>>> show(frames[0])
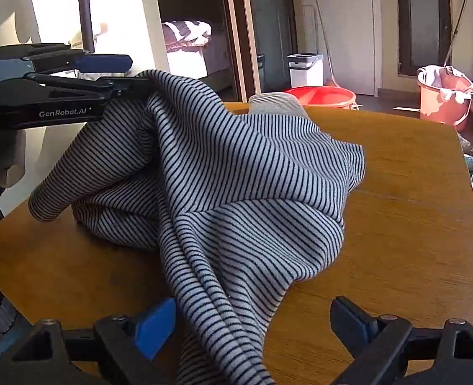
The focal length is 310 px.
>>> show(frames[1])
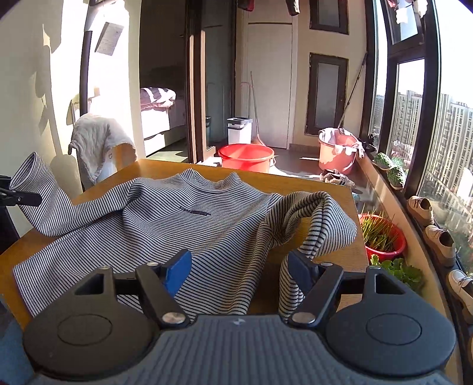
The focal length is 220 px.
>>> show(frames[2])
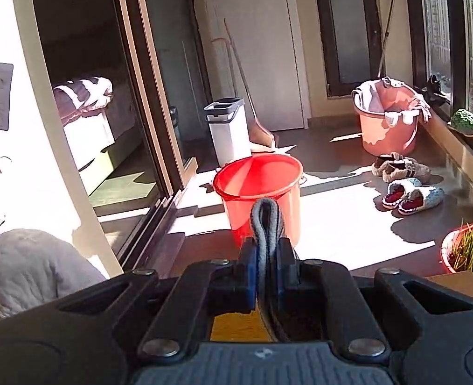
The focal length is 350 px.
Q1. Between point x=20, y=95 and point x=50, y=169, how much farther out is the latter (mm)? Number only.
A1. 109

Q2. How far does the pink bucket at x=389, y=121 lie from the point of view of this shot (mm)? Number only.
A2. 1663

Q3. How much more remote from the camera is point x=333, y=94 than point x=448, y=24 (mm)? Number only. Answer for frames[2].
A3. 974

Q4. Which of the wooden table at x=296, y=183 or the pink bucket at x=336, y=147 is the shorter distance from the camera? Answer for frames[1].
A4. wooden table

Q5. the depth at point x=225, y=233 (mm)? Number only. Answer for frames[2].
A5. 1516

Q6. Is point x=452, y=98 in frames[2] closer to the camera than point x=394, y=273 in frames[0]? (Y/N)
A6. N

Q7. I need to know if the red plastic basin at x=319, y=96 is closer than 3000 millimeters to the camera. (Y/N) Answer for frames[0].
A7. Y

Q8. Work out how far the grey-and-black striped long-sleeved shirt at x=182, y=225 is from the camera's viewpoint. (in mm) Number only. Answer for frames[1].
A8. 317

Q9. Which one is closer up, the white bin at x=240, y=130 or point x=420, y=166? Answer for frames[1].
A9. point x=420, y=166

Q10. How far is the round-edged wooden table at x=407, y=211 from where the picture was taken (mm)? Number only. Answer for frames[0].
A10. 261

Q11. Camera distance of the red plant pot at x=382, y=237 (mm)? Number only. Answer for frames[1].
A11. 910

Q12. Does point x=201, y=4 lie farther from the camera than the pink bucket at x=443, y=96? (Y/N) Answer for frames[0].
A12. Y

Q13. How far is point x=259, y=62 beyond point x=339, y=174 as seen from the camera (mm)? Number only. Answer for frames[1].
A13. 434

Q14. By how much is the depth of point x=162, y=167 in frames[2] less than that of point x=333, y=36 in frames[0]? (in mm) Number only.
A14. 428

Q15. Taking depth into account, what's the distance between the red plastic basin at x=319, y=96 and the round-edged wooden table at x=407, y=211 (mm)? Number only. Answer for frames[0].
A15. 1262

